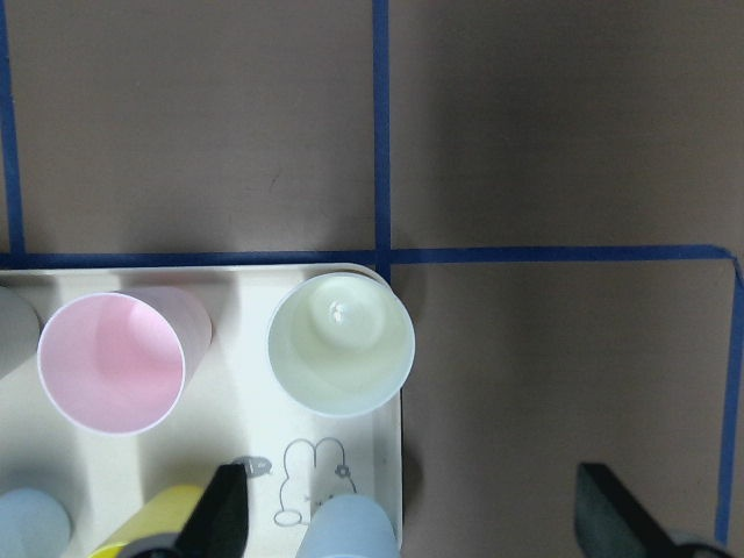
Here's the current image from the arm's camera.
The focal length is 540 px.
- how far in front of the tool tip is the cream bear-print tray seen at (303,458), along the approach
Answer in cm. Roughly is fine. Reply in plain English.
- 20 cm in the pointing direction.
- Is the pale blue plastic cup seen at (350,528) less than 10 cm from where the fingers end?
- No
- How far must I translate sideways so my jaws align with the cream bear-print tray? Answer in cm. Roughly is fine. Reply in plain English.
- Roughly 6 cm left.
